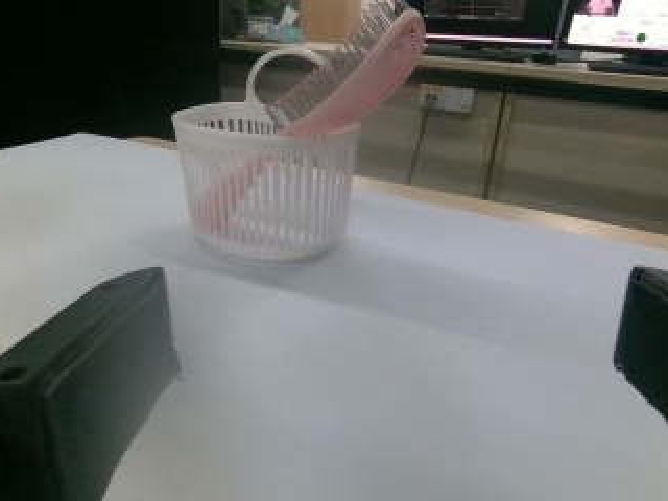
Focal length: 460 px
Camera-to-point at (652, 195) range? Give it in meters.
1.30m
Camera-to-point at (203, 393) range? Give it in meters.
0.22m
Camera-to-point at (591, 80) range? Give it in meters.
1.02m
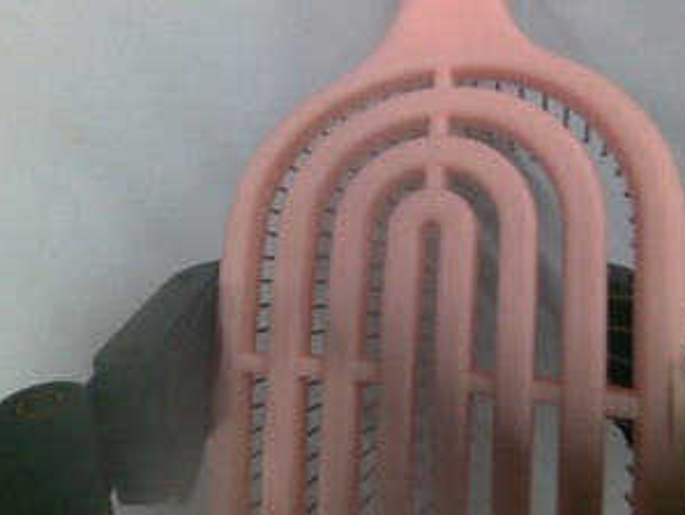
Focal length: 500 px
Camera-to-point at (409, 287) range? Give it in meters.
0.07m
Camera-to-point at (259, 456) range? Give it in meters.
0.09m
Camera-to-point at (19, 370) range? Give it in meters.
0.14m
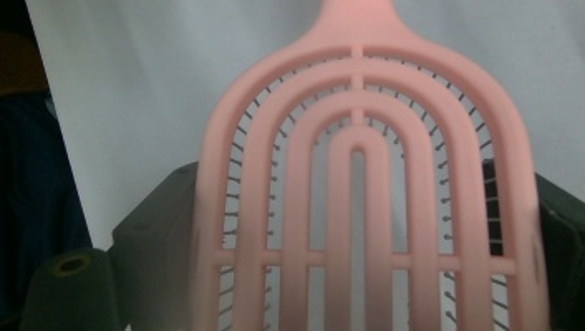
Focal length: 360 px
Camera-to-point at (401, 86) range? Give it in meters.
0.08m
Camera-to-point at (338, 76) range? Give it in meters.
0.08m
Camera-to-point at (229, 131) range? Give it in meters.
0.08m
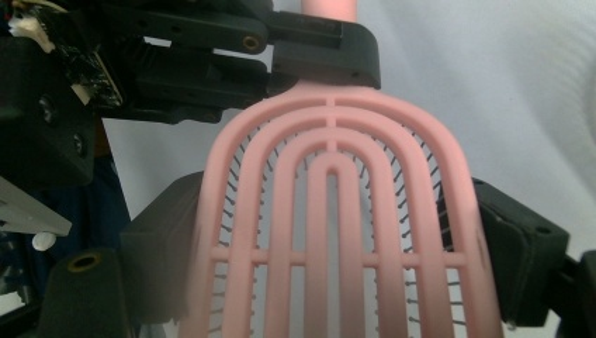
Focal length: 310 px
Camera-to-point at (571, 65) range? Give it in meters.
0.18m
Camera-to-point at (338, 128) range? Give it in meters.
0.08m
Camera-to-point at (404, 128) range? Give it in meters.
0.08m
